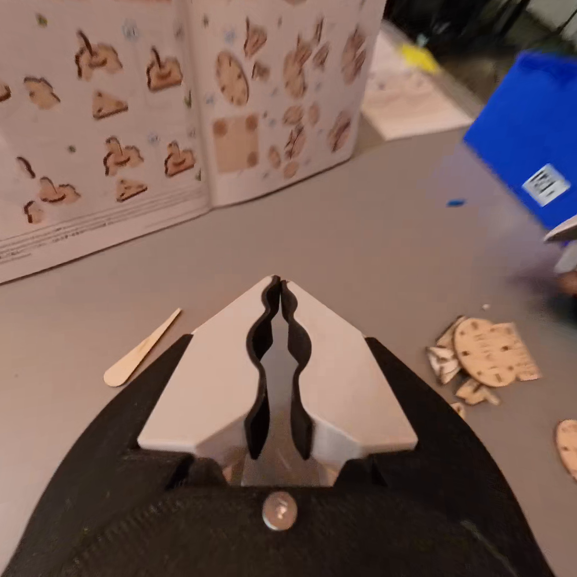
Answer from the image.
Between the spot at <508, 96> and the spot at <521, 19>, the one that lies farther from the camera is the spot at <521, 19>.
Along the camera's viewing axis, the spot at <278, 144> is 0.26 m out.
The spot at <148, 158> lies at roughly 0.19 m from the camera.
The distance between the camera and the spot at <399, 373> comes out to 0.08 m.
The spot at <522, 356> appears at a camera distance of 0.27 m.
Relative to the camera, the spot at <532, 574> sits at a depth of 0.04 m.
